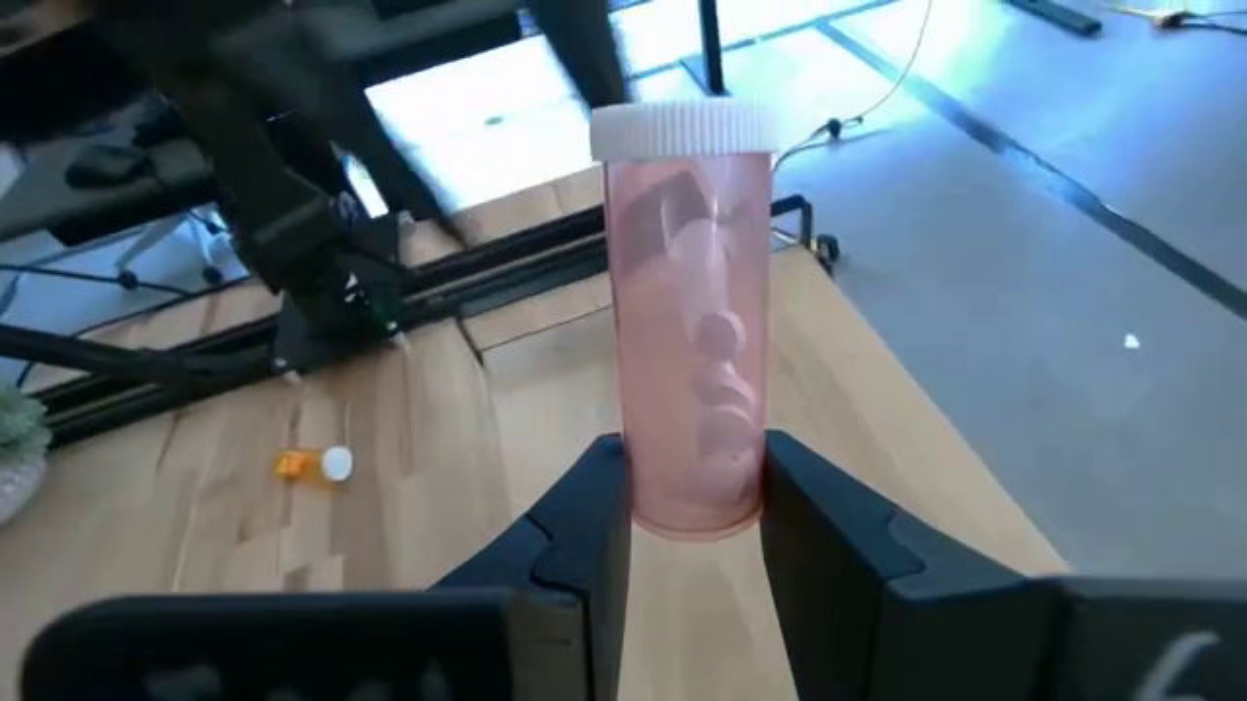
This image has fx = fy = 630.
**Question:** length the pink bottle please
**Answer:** It's 2.5 in long.

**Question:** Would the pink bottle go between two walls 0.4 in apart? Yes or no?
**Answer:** No

